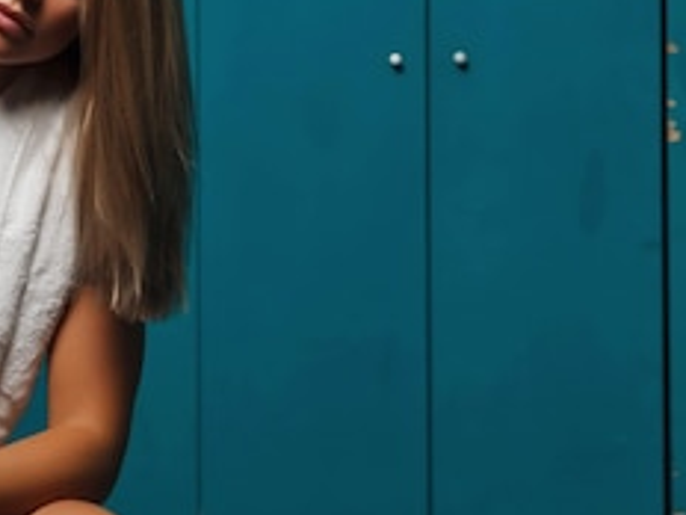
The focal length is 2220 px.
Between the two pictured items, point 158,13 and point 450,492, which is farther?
point 450,492

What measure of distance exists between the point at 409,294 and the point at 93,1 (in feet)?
4.34

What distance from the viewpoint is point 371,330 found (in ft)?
10.0

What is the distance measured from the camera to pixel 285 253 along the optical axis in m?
3.05

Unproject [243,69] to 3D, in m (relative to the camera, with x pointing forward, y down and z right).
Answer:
(3.05, -0.26, -0.14)

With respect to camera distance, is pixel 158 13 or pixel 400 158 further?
pixel 400 158

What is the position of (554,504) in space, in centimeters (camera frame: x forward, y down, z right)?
(309, 34, 29)

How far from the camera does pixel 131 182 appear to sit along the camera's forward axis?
6.01ft

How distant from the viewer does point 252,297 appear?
305cm

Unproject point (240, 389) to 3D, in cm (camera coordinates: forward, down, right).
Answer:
(304, 18, -14)

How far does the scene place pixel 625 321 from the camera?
310cm

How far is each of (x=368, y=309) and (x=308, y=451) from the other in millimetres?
211

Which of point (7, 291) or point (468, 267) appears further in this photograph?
point (468, 267)

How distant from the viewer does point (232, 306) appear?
9.99ft

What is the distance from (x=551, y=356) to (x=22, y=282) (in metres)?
1.37

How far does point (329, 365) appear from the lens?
305 centimetres

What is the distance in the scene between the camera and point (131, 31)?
1807 millimetres

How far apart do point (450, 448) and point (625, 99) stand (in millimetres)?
539

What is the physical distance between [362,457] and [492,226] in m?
0.36

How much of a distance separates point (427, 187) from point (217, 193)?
0.29m

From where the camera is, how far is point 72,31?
6.04 feet
